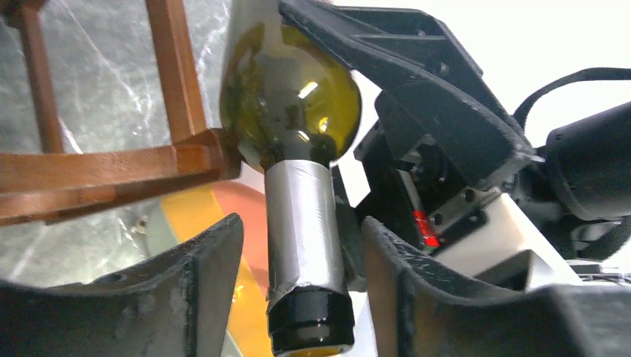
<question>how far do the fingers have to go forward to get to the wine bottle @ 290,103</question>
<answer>Approx. 3.3 cm</answer>
